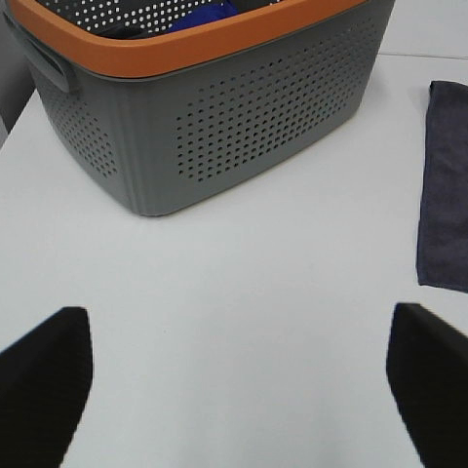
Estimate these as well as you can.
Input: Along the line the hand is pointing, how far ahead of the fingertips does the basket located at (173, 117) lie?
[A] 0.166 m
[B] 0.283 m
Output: [B] 0.283 m
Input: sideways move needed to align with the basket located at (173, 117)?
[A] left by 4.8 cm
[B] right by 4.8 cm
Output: [A] left by 4.8 cm
